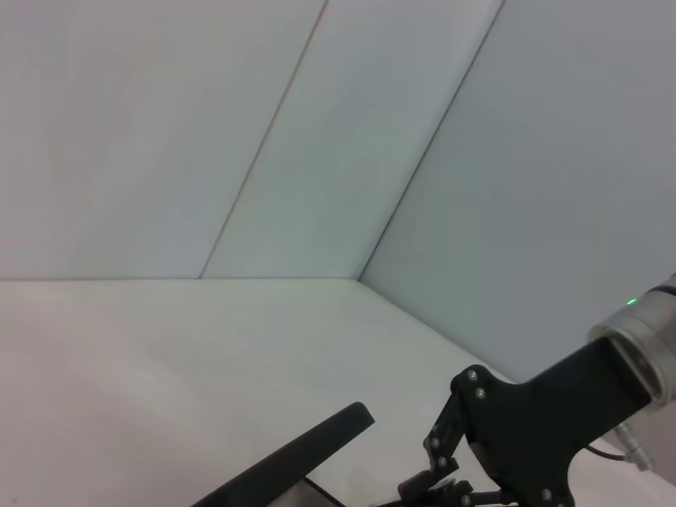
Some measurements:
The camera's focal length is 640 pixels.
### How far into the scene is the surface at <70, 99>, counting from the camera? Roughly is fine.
45 cm.

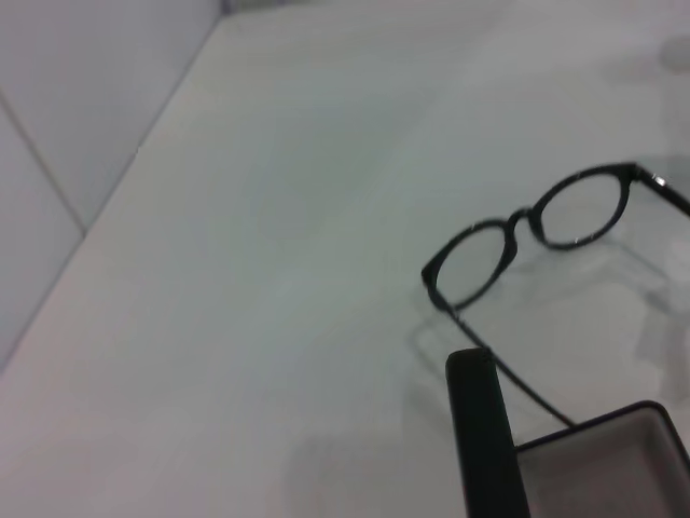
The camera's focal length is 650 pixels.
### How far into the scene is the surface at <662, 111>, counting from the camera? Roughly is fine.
49 cm.

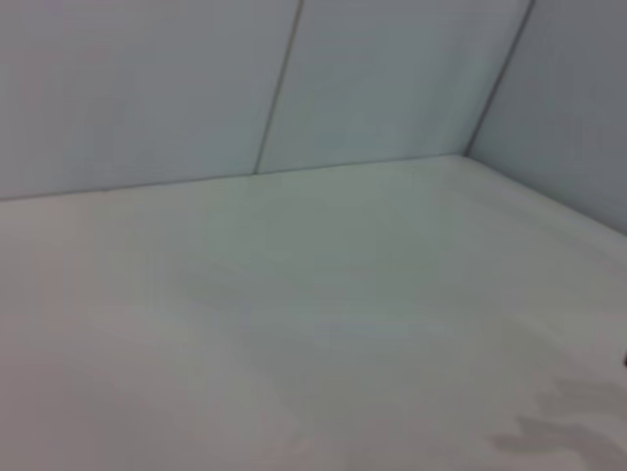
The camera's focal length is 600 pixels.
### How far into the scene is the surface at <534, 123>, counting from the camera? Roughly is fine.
75 cm.

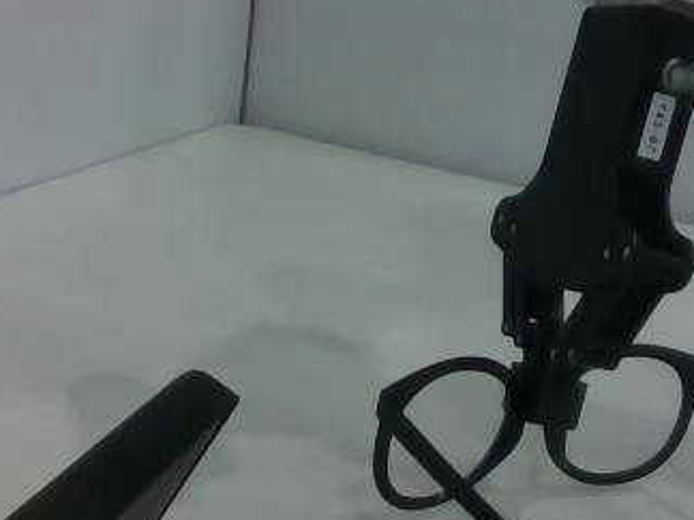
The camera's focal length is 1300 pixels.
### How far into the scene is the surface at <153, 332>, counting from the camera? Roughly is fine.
58 cm.

